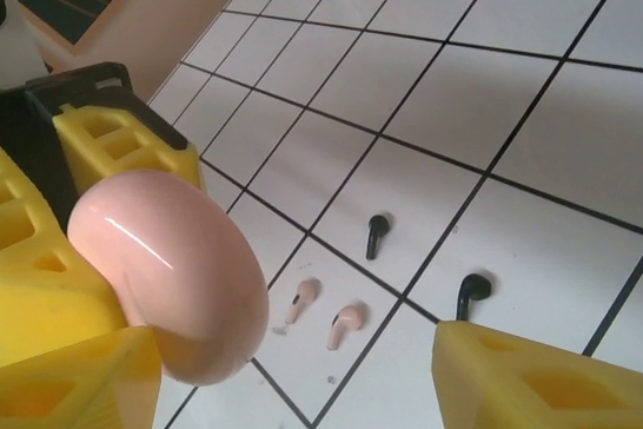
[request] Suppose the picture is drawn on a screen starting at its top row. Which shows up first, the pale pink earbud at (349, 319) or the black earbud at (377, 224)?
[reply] the black earbud
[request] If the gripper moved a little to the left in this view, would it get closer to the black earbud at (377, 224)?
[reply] no
